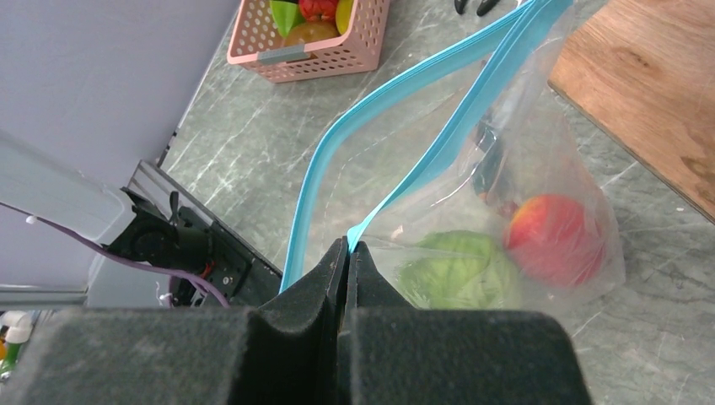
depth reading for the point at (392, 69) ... 466 mm.
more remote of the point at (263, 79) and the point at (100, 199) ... The point at (263, 79).
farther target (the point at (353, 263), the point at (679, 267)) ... The point at (679, 267).
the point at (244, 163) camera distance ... 567 mm.
